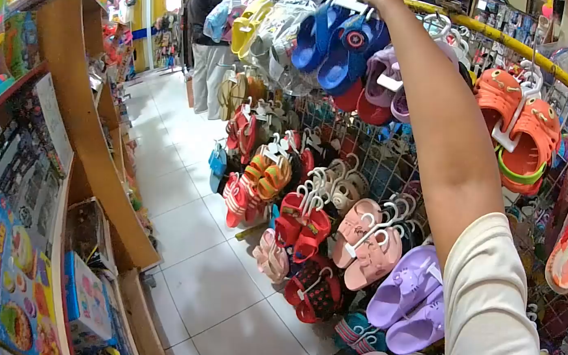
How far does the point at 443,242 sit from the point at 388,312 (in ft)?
1.371

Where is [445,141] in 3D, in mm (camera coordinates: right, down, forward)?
(124, -32, 165)

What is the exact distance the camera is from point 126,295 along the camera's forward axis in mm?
823

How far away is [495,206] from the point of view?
0.133 m

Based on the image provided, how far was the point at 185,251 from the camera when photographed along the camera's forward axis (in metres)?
1.242

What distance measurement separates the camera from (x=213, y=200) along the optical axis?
1623 millimetres

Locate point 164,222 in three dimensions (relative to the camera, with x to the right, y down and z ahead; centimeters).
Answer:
(-76.9, 26.1, 145.0)

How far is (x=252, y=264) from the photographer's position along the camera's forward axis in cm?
122.6

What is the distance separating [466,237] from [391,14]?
247mm

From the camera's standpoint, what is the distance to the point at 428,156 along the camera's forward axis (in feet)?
0.599

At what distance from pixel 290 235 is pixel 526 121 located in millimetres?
642

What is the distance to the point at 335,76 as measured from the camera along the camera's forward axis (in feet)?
1.211

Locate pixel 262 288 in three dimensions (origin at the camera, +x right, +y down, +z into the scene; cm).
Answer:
(-11.2, 52.7, 112.0)

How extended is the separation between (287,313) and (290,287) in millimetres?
236

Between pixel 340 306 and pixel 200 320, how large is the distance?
67.3 cm

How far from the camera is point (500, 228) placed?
0.399 ft

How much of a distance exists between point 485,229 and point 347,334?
2.559 ft

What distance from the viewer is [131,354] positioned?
1.324 ft
